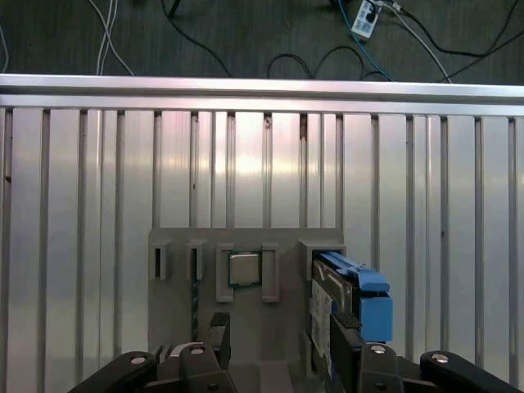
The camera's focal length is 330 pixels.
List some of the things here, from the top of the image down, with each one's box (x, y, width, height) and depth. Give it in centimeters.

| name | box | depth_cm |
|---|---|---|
| white power strip | [351, 0, 31, 41] | 120.3 |
| silver CPU chip | [228, 253, 32, 34] | 33.4 |

